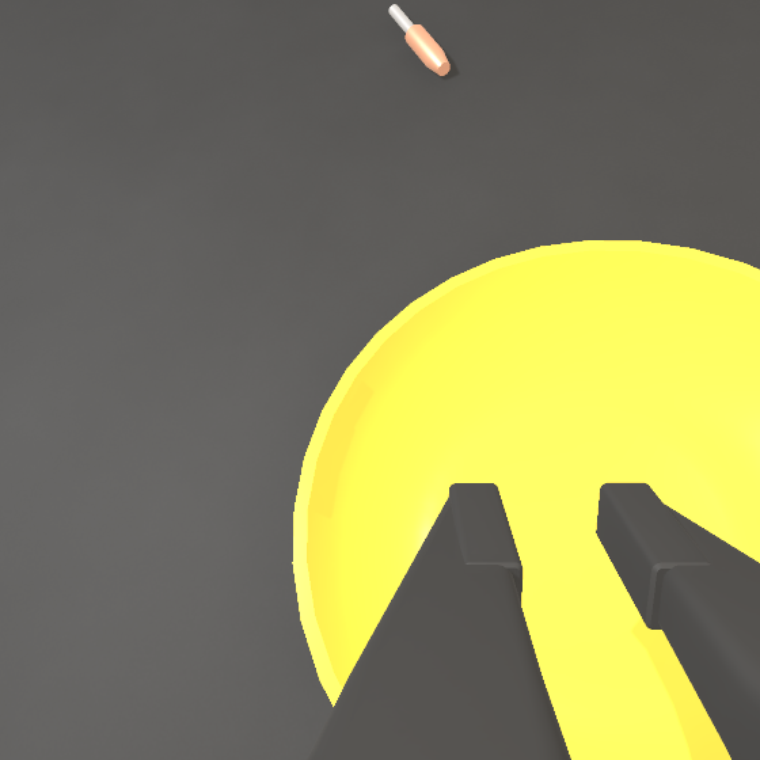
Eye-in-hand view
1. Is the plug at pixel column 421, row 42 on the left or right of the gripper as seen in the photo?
Left
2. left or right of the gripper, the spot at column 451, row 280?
Left
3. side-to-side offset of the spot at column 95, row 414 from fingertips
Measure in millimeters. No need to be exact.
113 mm left
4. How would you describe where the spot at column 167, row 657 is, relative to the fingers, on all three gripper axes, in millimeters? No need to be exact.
79 mm left / 60 mm down / 35 mm forward
